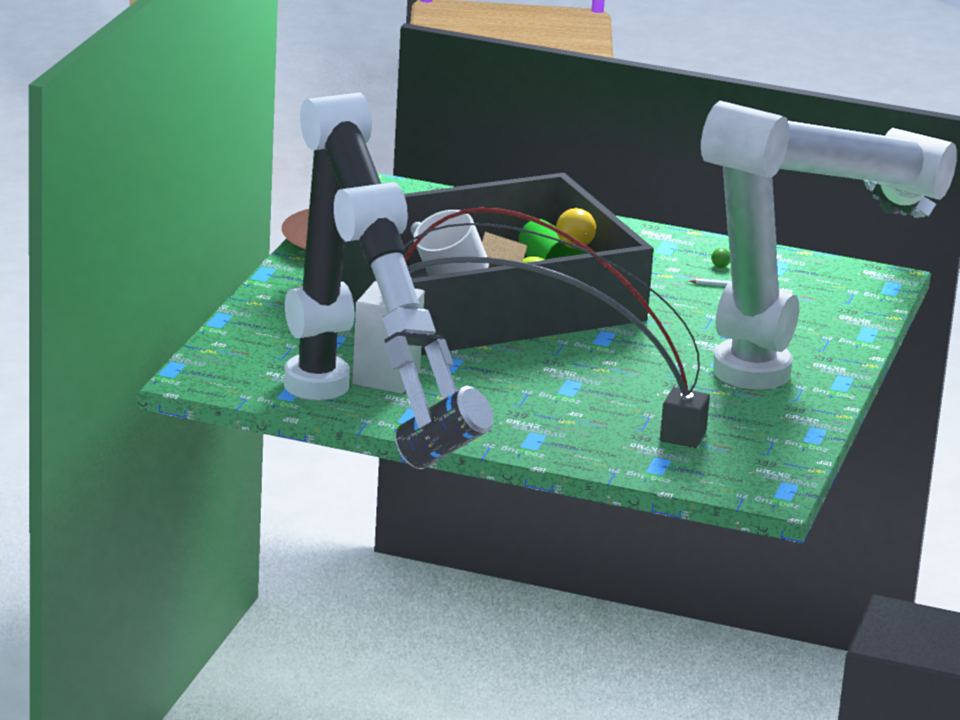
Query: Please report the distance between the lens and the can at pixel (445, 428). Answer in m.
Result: 4.29 m
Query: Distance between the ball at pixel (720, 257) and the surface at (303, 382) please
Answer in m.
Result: 0.81 m
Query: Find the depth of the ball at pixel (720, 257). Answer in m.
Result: 5.15 m
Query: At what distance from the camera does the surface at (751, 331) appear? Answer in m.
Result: 4.76 m
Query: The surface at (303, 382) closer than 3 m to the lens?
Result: No
